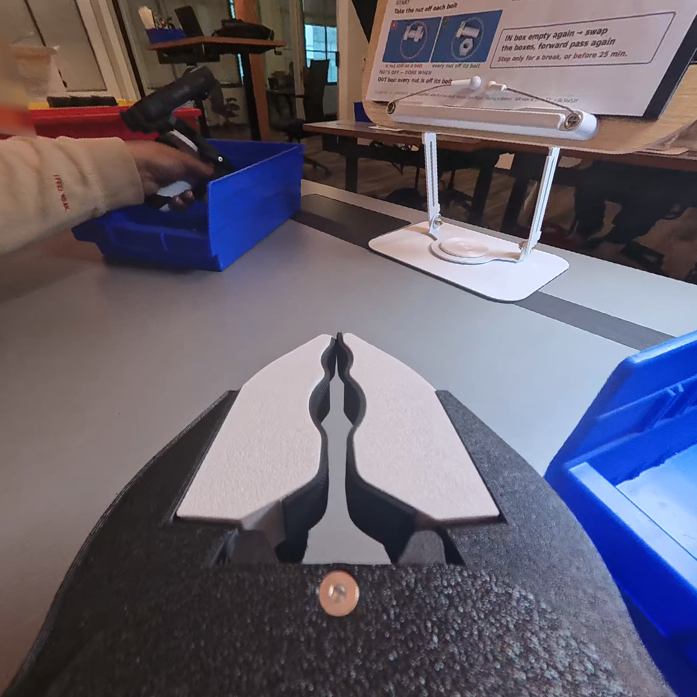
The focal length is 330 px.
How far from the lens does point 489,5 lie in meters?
0.318

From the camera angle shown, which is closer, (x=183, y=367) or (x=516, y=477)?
(x=516, y=477)

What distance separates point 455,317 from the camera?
1.118 feet

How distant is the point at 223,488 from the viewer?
67 mm

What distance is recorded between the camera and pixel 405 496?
0.067m

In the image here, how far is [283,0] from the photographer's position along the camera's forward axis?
193.01 inches

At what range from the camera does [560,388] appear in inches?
10.33

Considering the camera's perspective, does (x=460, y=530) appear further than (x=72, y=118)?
No

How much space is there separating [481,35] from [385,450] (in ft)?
1.368

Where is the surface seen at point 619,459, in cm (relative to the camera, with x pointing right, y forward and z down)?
(14.0, 17.5, 5.8)

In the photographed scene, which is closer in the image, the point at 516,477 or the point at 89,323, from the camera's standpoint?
the point at 516,477

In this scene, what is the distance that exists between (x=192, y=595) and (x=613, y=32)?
1.359 feet

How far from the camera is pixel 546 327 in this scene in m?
0.328

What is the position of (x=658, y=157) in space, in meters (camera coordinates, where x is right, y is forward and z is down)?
(0.983, 1.116, -0.602)

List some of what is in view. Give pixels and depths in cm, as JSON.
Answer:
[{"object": "instruction sheet", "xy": [544, 25], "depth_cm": 29.4}, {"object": "grey table", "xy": [155, 349], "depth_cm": 29.4}, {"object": "cream sleeve", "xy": [26, 193], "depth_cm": 33.1}, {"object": "white stand", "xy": [470, 258], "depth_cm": 43.5}]

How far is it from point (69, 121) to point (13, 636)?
83.6 centimetres

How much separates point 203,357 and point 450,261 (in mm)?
320

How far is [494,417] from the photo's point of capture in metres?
0.239
